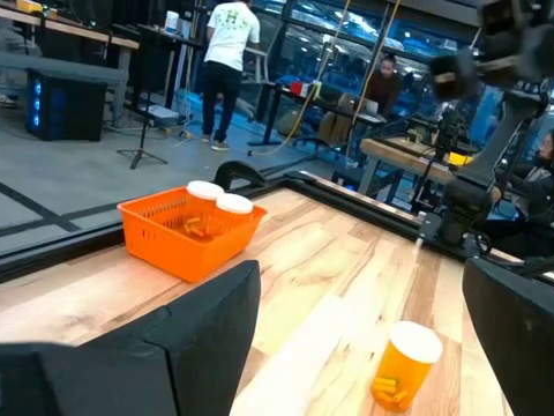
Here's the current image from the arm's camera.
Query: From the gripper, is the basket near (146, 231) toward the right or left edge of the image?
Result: Left.
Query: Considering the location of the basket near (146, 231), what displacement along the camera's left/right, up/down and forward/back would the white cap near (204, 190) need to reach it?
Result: 3.0 centimeters left, 4.8 centimeters down, 9.1 centimeters back.
